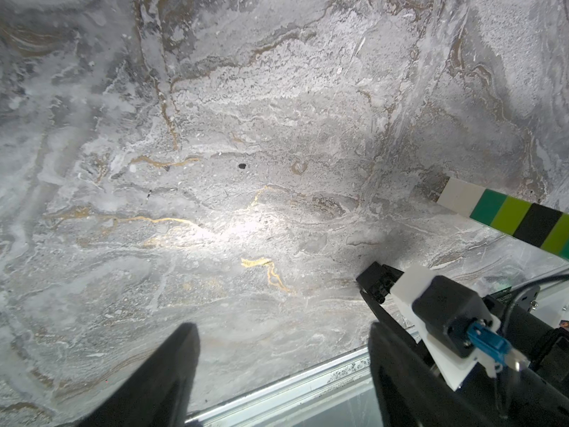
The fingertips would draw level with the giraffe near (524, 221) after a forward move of 117 mm.
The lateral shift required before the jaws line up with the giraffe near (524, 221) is 210 mm to the right.
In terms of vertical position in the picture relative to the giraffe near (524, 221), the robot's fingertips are further down.
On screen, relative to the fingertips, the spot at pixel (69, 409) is lower.
